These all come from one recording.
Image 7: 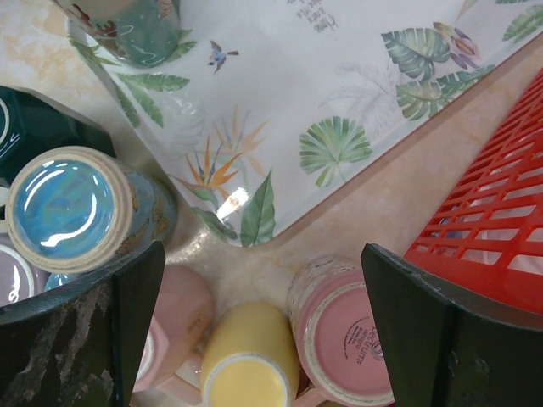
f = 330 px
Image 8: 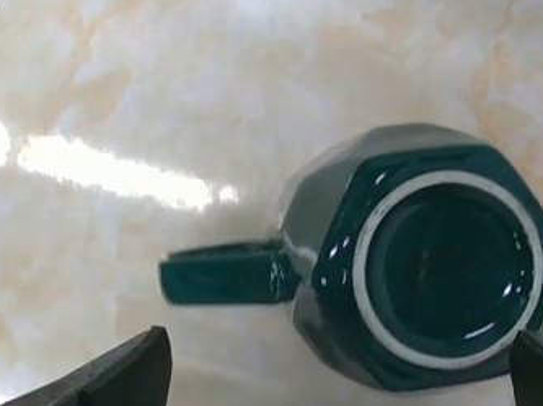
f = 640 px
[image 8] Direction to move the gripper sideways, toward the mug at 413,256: right.
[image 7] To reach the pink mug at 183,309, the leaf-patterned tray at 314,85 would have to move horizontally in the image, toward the left.
